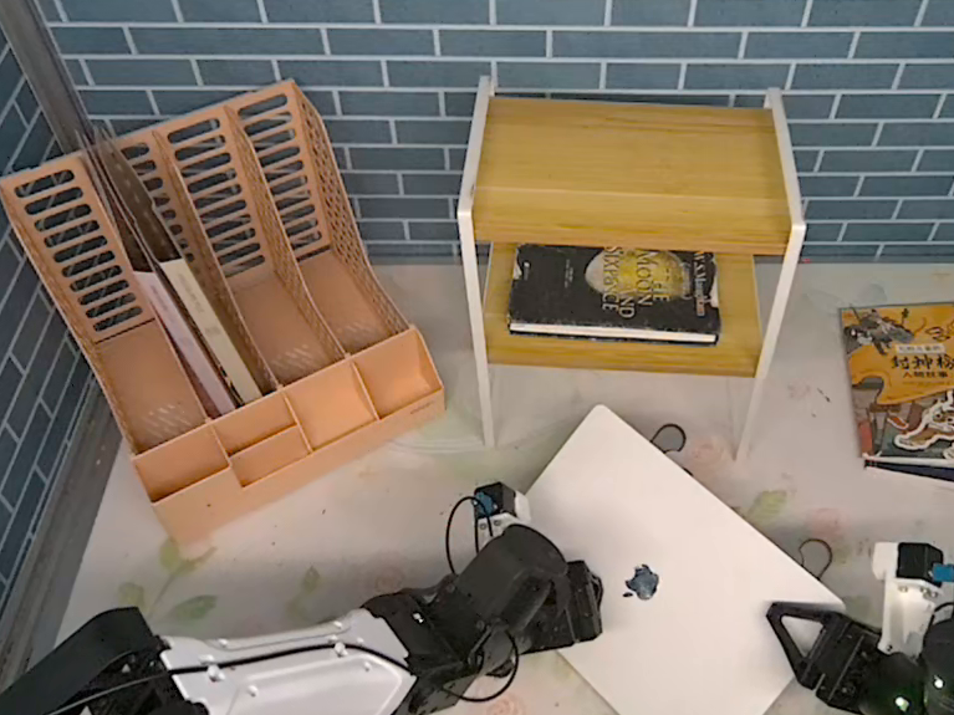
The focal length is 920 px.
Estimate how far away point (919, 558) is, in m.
0.731
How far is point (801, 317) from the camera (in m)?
1.181
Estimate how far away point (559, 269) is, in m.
0.979
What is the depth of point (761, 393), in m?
0.930
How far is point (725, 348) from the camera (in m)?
0.921
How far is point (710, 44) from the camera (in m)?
1.017
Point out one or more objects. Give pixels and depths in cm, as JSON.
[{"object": "wooden shelf white frame", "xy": [718, 178], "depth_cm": 84.2}, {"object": "yellow illustrated book", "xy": [927, 382], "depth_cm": 108.5}, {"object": "black book on shelf", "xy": [556, 291], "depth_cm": 96.1}, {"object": "dark blue book underneath", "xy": [935, 471], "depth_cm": 102.2}, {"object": "white papers in organizer", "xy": [219, 373], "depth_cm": 92.7}]
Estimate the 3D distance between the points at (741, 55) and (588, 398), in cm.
43.1
